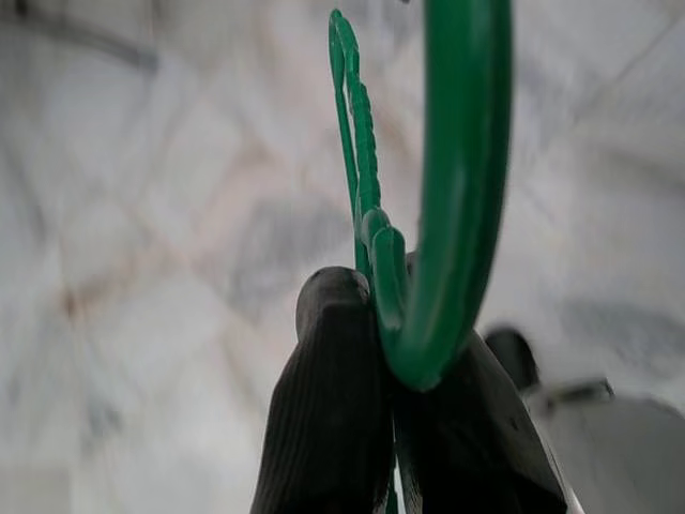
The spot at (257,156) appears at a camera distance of 781 mm.
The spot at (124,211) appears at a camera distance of 835 mm.
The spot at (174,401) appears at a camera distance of 794 mm.
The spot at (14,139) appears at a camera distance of 920 mm.
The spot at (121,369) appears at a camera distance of 827 mm.
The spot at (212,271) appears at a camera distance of 780 mm.
